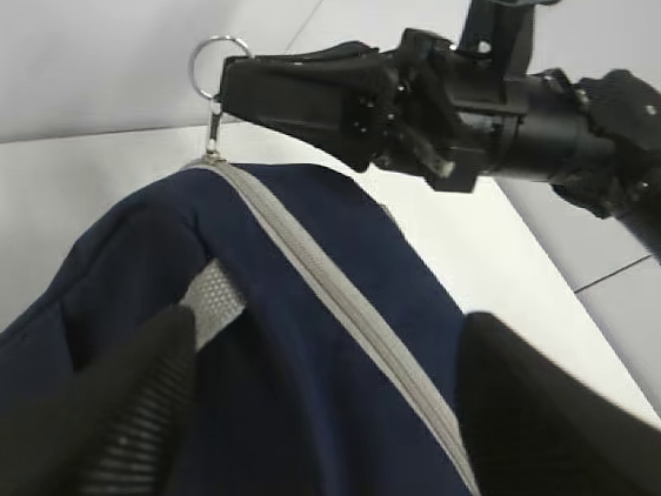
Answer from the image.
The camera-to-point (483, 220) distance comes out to 76 cm.
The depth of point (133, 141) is 50 cm.
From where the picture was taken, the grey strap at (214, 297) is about 18 cm away.
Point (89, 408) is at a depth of 8 cm.
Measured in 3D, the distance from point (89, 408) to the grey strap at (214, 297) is 10 cm.
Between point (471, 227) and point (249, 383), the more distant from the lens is point (471, 227).
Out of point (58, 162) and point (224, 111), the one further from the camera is point (58, 162).
